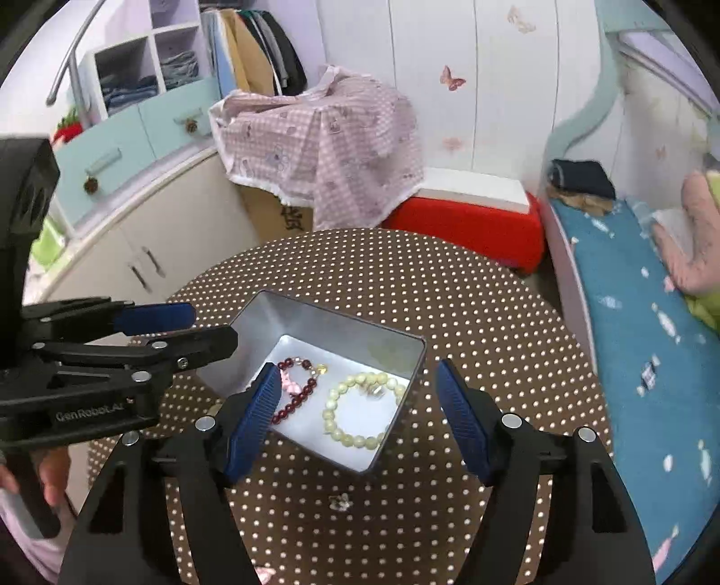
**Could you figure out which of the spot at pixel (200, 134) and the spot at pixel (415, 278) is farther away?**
the spot at pixel (200, 134)

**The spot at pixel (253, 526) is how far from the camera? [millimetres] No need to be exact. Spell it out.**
one hundred forty-nine millimetres

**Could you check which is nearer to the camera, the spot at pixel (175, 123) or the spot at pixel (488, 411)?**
the spot at pixel (488, 411)

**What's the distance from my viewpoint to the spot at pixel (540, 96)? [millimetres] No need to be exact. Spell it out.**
eight hundred eighteen millimetres

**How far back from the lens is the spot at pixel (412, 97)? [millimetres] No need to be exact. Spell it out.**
one thousand eighty-nine millimetres

